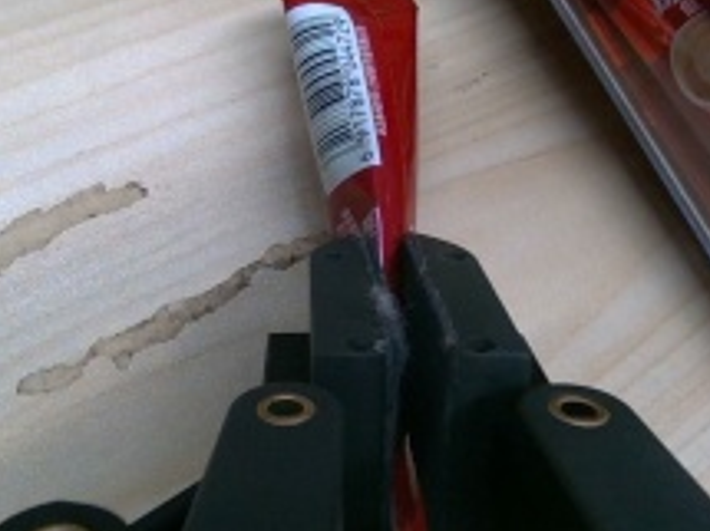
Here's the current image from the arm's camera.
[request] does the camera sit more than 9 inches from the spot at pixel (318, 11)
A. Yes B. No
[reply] B.
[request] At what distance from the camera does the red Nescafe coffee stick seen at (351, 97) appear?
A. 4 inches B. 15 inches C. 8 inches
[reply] A.
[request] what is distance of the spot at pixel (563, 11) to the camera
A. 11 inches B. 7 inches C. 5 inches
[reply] C.
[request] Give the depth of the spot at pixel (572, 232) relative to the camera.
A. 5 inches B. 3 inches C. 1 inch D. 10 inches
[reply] A.
